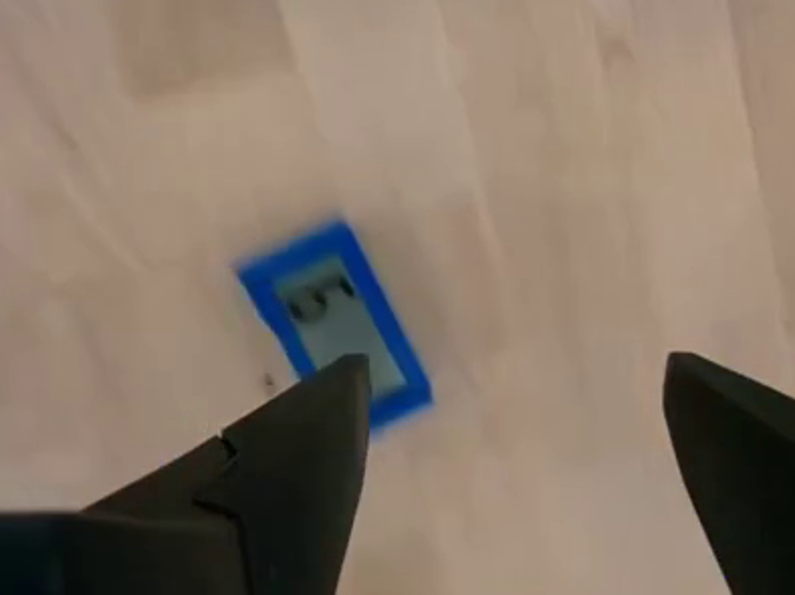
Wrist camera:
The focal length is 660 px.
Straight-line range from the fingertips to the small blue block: 94 millimeters.
